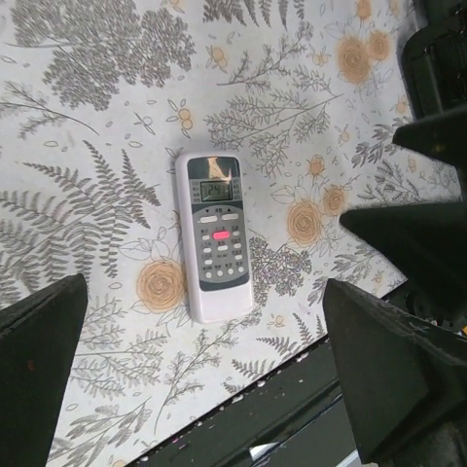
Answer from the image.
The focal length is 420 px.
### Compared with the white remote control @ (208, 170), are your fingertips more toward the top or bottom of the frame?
Bottom

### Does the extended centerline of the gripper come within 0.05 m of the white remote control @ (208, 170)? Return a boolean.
False

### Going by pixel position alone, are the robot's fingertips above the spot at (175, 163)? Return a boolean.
False

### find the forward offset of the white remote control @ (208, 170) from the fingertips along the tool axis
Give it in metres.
0.164 m

